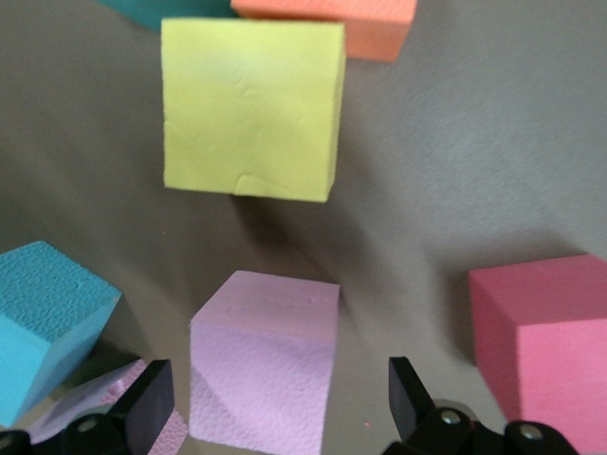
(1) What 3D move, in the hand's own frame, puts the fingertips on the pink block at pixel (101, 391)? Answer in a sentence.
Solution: My fingers reach the pink block at pixel (101, 391) once I move 0.101 m to the left, 0.033 m down and 0.033 m forward.
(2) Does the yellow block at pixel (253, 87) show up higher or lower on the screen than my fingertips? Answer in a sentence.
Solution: The yellow block at pixel (253, 87) is higher in the image.
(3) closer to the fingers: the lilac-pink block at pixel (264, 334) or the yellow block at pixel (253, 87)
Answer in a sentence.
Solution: In the comparison of the lilac-pink block at pixel (264, 334) and the yellow block at pixel (253, 87), the gripper's nearest is the lilac-pink block.
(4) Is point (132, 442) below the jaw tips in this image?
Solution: Yes.
